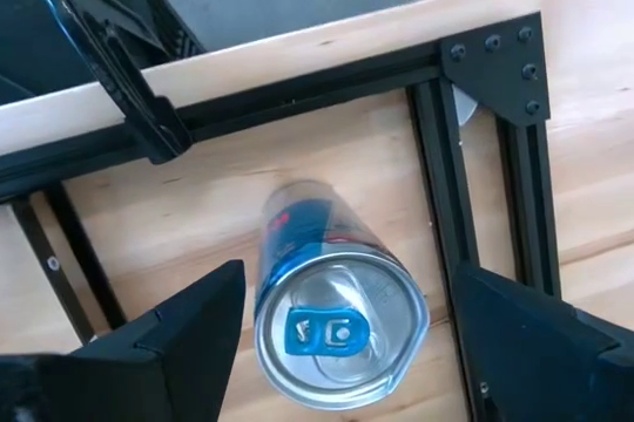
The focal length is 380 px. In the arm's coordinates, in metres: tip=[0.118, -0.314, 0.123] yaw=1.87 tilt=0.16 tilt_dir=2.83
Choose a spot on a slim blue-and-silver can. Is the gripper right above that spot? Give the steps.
Slim blue-and-silver can: pixel (336, 322)
Going straight down, the gripper lands at: (357, 273)
Offset right in the image ≈ -0.006 m
Offset up in the image ≈ -0.014 m
Image right, in the arm's axes = (cos(yaw), sin(yaw)) = (cos(1.87), sin(1.87)) = (-0.295, 0.956)
Image up, in the arm's axes = (-sin(yaw), cos(yaw)) = (-0.956, -0.295)
Move = offset right × image right + offset up × image up = -0.006 × (-0.295, 0.956) + (-0.014) × (-0.956, -0.295) = (0.015, -0.002) m
Target = tip + move = (0.118, -0.314) + (0.015, -0.002) = (0.133, -0.316) m
Distance to move = √(0.015² + (-0.002)²) = 0.015 m
Lined up (within 0.02 m)? 0.015 < 0.02, so yes
